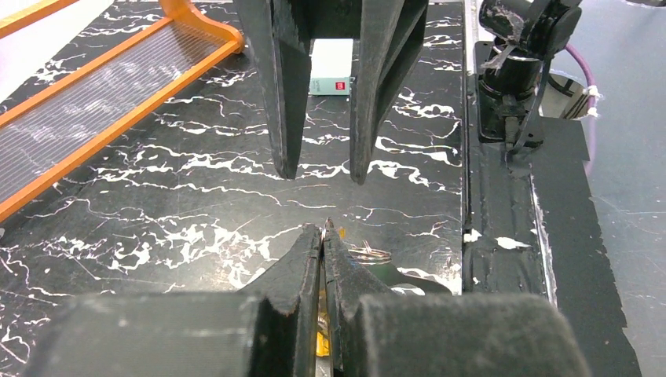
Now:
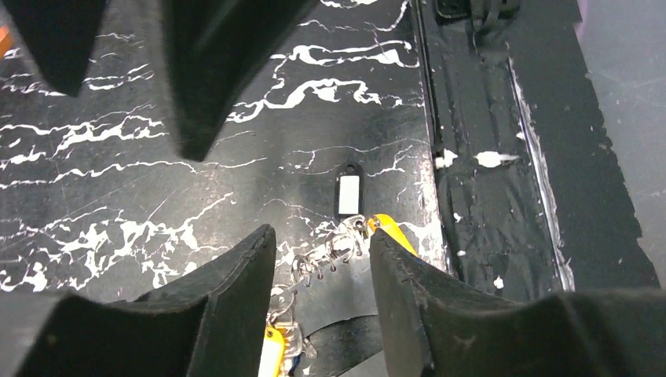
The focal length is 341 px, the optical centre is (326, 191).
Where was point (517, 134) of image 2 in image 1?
[531, 229]
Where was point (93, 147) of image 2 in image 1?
[208, 171]
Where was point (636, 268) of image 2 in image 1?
[620, 351]
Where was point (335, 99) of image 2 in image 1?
[394, 176]
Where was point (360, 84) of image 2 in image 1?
[415, 170]
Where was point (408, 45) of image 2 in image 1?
[455, 151]
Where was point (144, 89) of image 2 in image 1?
[254, 141]
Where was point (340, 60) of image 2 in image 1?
[402, 151]
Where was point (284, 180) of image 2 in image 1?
[346, 224]
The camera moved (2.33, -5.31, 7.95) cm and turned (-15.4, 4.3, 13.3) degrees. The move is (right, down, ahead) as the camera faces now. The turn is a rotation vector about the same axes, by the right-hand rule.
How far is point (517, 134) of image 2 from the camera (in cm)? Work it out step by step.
Same point in image 1: (531, 229)
Lens distortion: small
Corrected for the turn = (531, 229) rotated by (15.4, -4.3, -13.3) degrees = (495, 93)
Disparity in y = 93 − 134 = -41 px
Pixels from centre = 93 − 191 = -98 px
Depth = (focal length × move down − pixels from centre × move ahead) ÷ disparity = (341 × (-5.31) − (-98) × 7.95) ÷ (-41) = (-1810.71 − (-779.1)) ÷ (-41) = -1031.61 ÷ (-41) = 25.2 cm
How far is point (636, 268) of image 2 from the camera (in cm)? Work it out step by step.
Same point in image 1: (620, 351)
Lens distortion: small
Corrected for the turn = (620, 351) rotated by (15.4, -4.3, -13.3) degrees = (579, 185)
Disparity in y = 185 − 268 = -83 px
Pixels from centre = 185 − 191 = -6 px
Depth = (focal length × move down − pixels from centre × move ahead) ÷ disparity = (341 × (-5.31) − (-6) × 7.95) ÷ (-83) = (-1810.71 − (-47.7)) ÷ (-83) = -1763.01 ÷ (-83) = 21.2 cm
